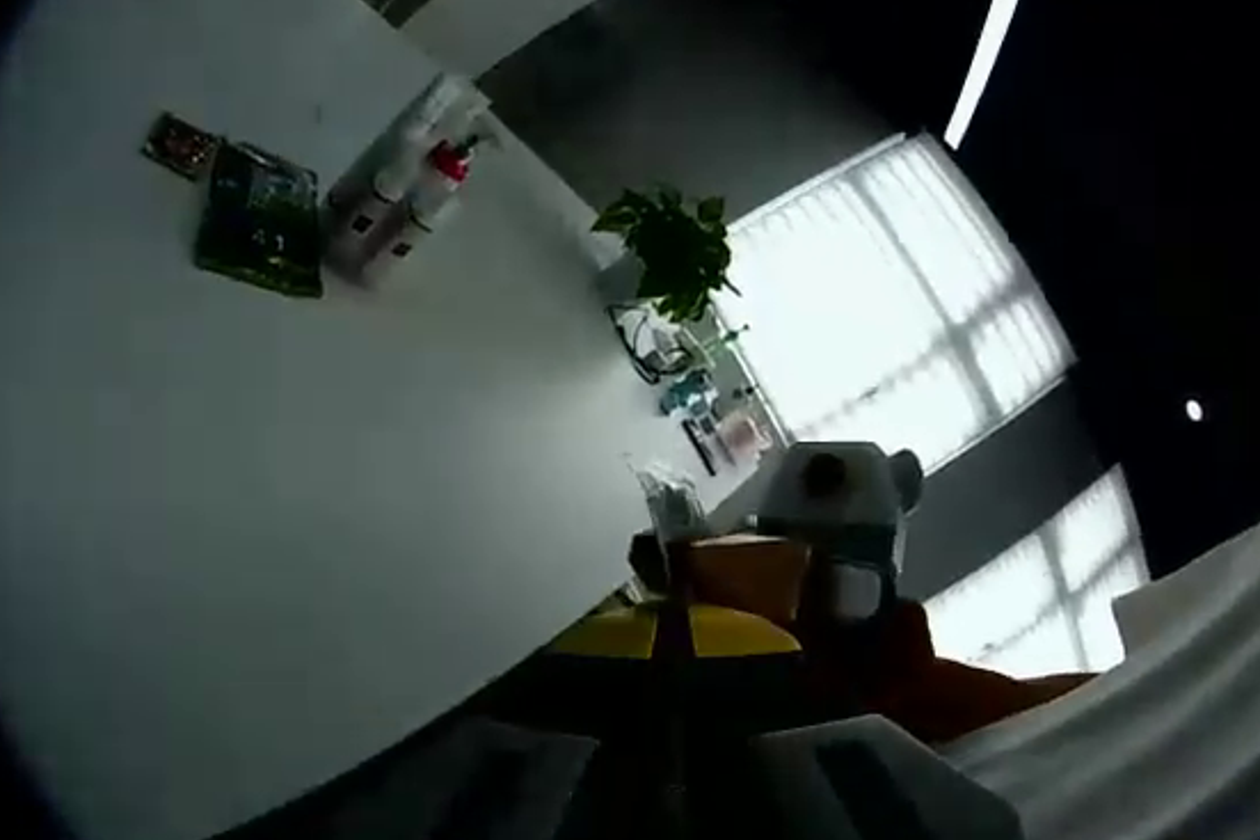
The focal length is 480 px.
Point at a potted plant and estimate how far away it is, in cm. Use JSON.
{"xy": [675, 243], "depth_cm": 117.0}
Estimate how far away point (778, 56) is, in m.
2.58
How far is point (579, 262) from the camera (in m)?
1.13
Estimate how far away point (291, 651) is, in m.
0.16
